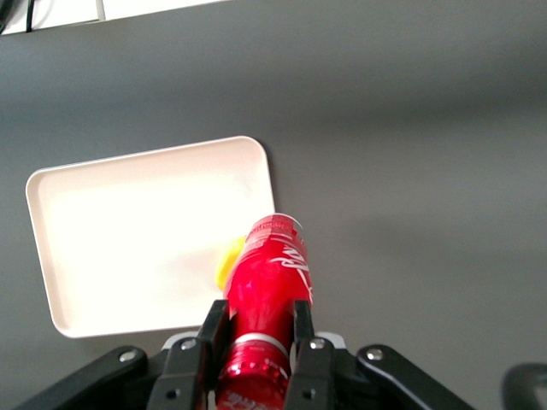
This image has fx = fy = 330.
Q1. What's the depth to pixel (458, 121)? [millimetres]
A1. 438 millimeters.

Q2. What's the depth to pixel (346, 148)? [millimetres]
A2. 454 millimeters.

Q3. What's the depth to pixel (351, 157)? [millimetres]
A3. 454 millimeters.

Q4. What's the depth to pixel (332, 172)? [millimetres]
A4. 458 millimeters.

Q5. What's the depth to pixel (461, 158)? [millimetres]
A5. 442 millimeters.

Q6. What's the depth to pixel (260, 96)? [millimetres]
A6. 458 millimeters.

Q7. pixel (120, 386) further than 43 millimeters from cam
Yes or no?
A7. Yes.

